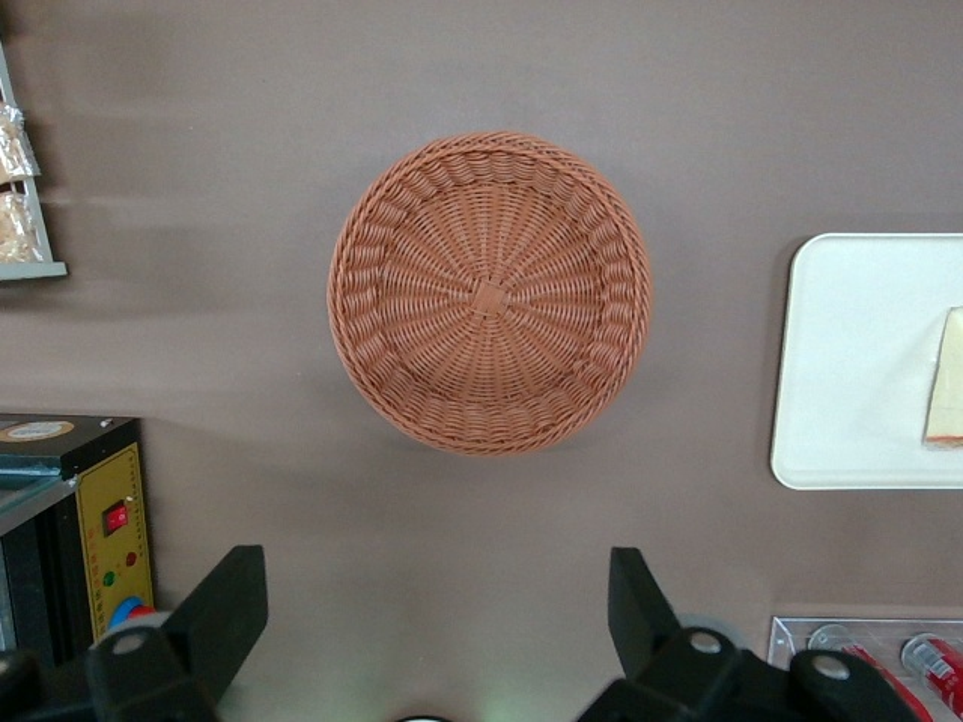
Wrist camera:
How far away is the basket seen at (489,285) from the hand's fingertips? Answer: It's 422mm.
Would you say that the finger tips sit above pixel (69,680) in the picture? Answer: Yes.
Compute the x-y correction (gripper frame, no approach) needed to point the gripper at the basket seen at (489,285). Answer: Move 18mm right and 65mm up.
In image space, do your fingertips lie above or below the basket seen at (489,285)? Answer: The fingertips appear below the basket seen at (489,285) in the shot.
